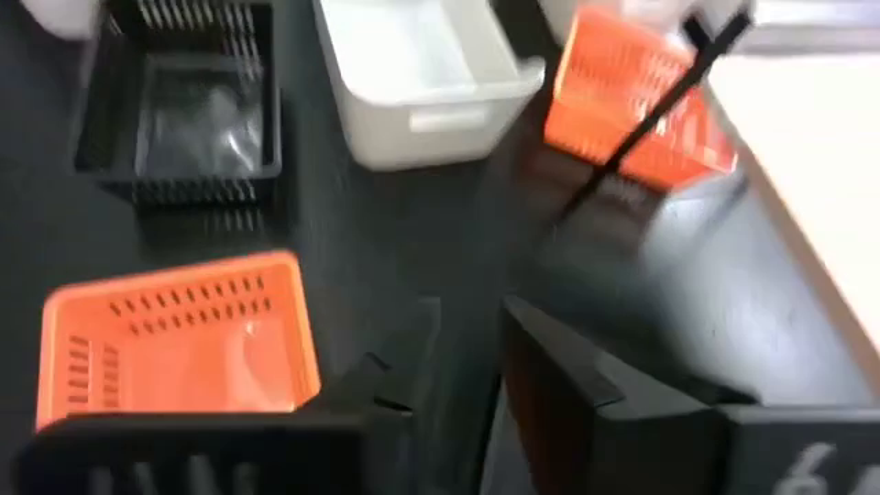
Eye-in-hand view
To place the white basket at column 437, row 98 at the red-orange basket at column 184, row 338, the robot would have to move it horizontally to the left in the image.
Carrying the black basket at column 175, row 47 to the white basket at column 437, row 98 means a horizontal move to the right in the frame.
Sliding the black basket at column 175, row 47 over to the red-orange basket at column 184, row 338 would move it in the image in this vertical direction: down.
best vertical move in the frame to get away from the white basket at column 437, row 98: down
